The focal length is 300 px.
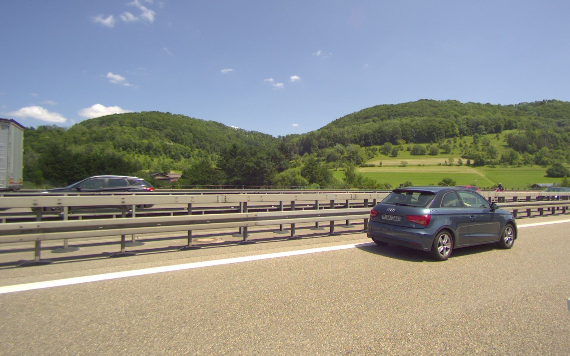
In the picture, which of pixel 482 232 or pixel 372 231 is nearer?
pixel 372 231

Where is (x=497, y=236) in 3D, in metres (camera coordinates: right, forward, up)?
(4.87, 6.94, -1.28)

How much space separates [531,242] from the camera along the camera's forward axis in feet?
24.7

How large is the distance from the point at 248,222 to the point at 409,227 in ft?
11.4

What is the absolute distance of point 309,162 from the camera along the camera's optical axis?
74.0 metres

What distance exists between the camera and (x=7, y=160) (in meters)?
13.8

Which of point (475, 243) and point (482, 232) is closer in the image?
point (482, 232)

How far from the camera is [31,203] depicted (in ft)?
17.2

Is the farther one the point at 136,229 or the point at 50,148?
the point at 50,148

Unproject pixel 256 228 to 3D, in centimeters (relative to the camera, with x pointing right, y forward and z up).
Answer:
(-88, 958, -152)

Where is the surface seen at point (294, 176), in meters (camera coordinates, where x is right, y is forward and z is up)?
(2.28, 69.84, 0.26)

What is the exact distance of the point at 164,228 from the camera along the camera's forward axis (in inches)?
240

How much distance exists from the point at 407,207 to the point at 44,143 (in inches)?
641

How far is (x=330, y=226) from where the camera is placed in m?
8.78

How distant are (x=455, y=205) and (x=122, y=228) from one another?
21.6ft

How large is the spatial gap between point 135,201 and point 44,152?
11880 millimetres

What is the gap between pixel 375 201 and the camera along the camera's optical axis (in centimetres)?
614

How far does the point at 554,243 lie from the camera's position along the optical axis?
7.53 m

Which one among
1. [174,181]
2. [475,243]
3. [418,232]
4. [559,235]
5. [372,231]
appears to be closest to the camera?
[418,232]

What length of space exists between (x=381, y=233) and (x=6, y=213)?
7738 millimetres

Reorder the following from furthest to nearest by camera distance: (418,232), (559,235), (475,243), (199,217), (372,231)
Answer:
1. (559,235)
2. (475,243)
3. (199,217)
4. (372,231)
5. (418,232)

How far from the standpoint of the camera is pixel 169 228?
20.4 feet

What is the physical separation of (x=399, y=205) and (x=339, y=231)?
321 centimetres
